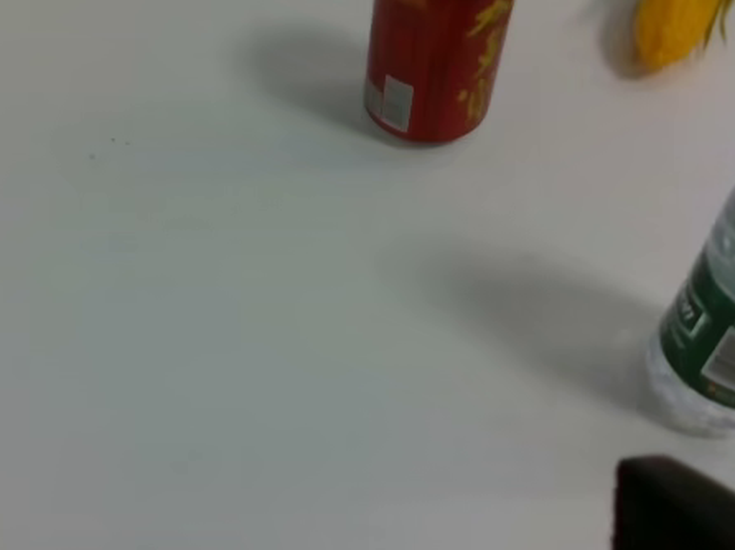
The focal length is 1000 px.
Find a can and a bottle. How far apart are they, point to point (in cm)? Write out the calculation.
Can: pixel (442, 15), depth ≈ 43.3 cm
Bottle: pixel (722, 335), depth ≈ 34.9 cm
Offset in the image plane ≈ 15.6 cm
Depth offset = 43.3 − 34.9 = 8.4 cm
Straight-line distance = √(offset in the image plane² + depth offset²) = √(15.6² + 8.4²) = 17.7 cm
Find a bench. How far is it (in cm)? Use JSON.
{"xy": [78, 295], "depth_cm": 44.0}
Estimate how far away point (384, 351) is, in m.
0.422
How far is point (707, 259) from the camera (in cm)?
34.8
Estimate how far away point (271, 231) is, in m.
0.465
